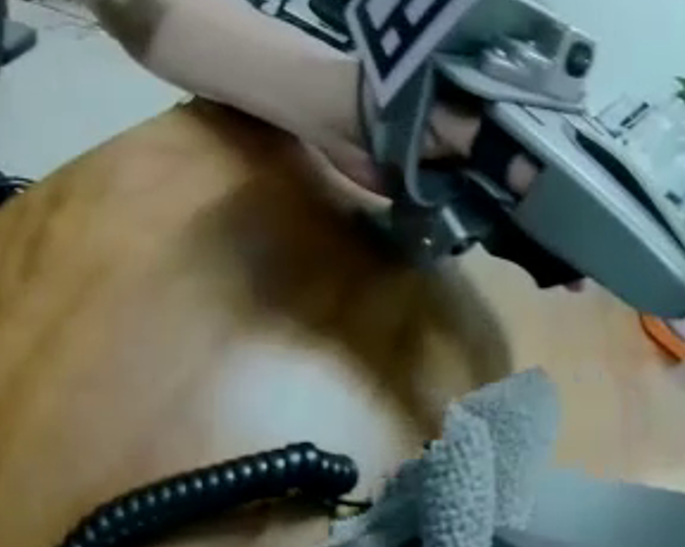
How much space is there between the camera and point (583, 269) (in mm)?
118

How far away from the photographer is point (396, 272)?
21.0 cm

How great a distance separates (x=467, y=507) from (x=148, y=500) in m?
0.092

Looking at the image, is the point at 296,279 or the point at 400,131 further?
the point at 296,279

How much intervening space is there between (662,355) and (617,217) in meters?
0.336

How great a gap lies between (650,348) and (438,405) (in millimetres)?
308

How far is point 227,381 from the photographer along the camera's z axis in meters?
0.139

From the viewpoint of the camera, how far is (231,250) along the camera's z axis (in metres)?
0.182

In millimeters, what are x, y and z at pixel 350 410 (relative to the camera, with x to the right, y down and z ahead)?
(2, 57, 146)

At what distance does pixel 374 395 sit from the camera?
154mm

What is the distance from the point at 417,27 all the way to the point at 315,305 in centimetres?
12.8

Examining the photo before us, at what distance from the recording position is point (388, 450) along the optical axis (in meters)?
0.138

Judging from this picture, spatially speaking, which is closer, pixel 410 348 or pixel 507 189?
pixel 507 189

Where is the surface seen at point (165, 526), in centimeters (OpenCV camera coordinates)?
(-5.9, 7.1, 9.3)

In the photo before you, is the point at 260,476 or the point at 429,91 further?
the point at 429,91

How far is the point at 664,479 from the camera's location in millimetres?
172

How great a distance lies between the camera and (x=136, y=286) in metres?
0.154
